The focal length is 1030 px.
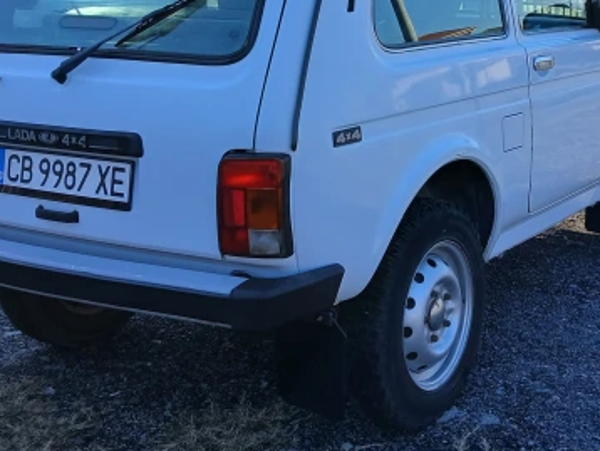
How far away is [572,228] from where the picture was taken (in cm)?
616

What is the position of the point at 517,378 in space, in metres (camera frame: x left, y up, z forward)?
(-0.88, -0.61, 4.14)

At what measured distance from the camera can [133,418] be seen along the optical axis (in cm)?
392

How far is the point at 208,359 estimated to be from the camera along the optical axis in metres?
4.41

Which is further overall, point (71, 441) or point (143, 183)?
point (71, 441)

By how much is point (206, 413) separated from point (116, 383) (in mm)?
500

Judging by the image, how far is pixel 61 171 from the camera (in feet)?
10.9

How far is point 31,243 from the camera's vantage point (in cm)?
348

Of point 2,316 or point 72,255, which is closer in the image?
point 72,255

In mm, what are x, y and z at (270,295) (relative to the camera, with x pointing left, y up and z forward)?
(78, -193, 2919)

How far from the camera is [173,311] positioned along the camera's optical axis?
10.1ft

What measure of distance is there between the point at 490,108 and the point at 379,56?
2.42 feet

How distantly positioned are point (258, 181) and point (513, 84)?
1.48 meters

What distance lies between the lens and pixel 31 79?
3.36m

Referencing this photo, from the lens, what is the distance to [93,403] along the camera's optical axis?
13.3ft

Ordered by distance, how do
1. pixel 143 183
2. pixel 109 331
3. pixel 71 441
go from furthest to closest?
pixel 109 331, pixel 71 441, pixel 143 183

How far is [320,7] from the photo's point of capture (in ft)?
10.1

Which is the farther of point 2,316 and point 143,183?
point 2,316

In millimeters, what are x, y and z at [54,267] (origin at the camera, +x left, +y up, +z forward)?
(750, -123, 3278)

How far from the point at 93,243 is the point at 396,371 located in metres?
1.07

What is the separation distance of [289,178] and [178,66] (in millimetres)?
539

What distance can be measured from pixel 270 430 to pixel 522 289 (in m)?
1.89

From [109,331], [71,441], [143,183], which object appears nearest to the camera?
[143,183]
